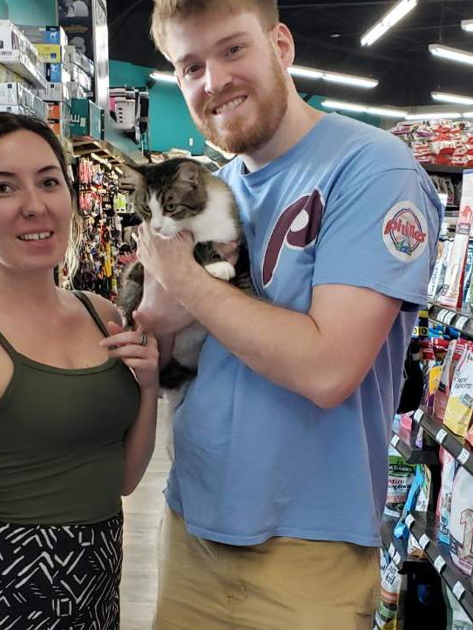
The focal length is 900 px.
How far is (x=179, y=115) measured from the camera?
75.4 ft

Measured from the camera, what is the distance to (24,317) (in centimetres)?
164

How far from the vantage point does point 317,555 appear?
5.48ft

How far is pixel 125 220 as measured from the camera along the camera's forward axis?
220 cm

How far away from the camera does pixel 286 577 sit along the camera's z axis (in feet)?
5.48

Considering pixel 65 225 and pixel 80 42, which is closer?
pixel 65 225

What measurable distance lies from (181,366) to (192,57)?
59cm

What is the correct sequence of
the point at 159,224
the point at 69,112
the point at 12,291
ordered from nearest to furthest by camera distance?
1. the point at 12,291
2. the point at 159,224
3. the point at 69,112

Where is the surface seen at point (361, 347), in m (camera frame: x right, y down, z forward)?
(0.21, 0.06, 1.51)

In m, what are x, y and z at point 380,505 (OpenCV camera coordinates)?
(0.28, 0.38, 1.76)

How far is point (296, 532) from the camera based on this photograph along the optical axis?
5.44 ft

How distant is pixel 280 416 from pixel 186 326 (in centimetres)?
28

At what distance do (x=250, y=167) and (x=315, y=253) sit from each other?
313 mm

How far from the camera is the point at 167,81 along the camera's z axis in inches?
895

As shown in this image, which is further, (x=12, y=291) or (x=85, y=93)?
(x=85, y=93)

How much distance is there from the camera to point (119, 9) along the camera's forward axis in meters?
19.8

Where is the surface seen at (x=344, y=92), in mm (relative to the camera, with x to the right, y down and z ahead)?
(3036, -6250, 26564)

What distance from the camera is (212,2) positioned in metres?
1.66

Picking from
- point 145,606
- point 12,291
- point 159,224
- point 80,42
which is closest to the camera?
point 12,291

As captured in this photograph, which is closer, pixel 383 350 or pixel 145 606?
pixel 383 350

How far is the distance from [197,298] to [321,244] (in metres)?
0.24

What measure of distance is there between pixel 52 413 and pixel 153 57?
73.4ft

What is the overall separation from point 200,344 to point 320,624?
60cm
